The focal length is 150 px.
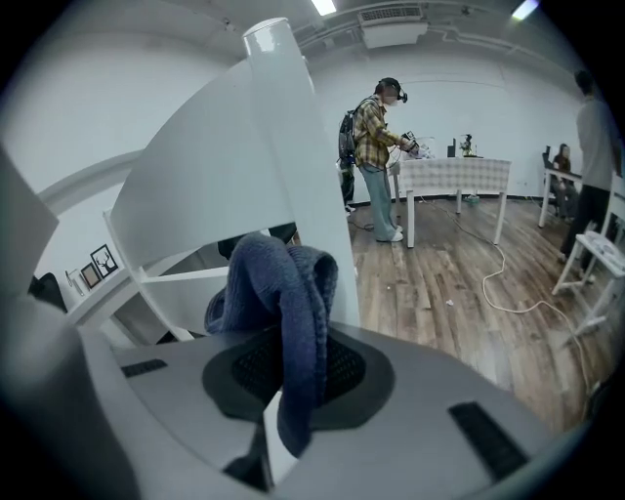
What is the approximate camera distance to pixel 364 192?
8.427ft

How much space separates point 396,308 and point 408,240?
0.681m

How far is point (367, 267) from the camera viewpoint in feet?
3.727

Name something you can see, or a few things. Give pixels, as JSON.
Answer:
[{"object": "white post", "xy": [284, 147]}, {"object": "cloth", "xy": [278, 294]}]

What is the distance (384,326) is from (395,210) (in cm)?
191.1

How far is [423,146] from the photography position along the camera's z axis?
99.4 centimetres

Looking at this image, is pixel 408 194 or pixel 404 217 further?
pixel 404 217

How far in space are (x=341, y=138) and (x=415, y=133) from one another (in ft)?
5.936

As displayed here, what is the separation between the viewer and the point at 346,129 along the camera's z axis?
1035mm

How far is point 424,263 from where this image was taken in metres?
0.966

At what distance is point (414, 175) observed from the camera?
864 millimetres

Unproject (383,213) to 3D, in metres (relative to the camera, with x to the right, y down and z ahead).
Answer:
(0.690, -0.333, 1.235)

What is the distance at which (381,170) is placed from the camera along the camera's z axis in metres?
1.070

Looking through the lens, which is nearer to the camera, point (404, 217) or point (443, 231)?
point (443, 231)

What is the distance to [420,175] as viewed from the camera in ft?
2.777

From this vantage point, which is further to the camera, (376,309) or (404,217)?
(404,217)

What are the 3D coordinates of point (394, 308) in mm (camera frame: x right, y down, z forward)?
(503, 336, 755)

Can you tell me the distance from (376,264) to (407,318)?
1.752 feet
